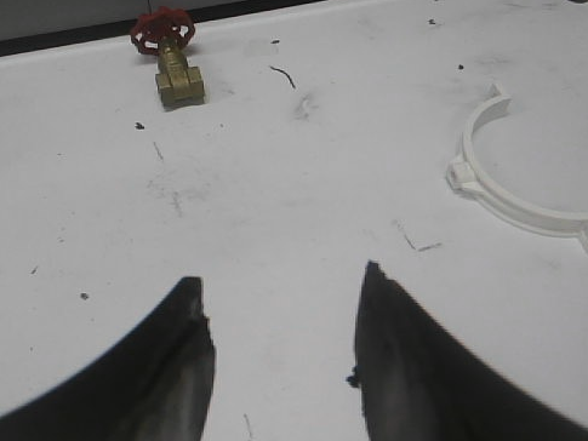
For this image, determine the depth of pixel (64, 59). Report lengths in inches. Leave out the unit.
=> 19.0
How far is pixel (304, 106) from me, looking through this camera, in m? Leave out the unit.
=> 0.465
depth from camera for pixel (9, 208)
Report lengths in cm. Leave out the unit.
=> 39.7
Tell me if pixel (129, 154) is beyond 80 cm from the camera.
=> Nope
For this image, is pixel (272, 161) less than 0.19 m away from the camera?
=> Nope
